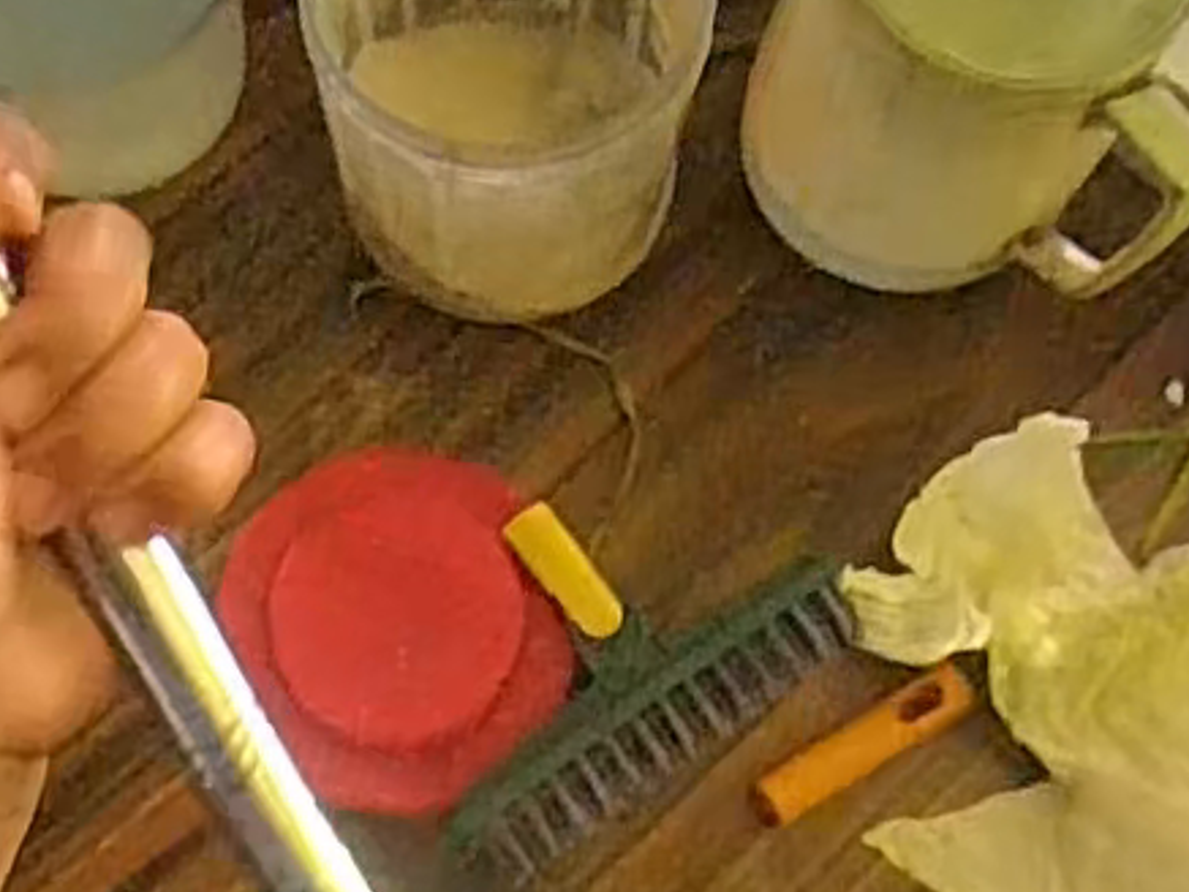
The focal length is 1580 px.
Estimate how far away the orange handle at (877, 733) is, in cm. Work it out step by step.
Edge pixels: (758, 813), (969, 679)
True size ≈ 9.6 cm
Size in pixels = sqrt((969 - 758)^2 + (813 - 679)^2) = 250 px
Distance from the camera = focal length * true size / size in pixels = 1580 * 9.6 / 250 = 60.7 cm
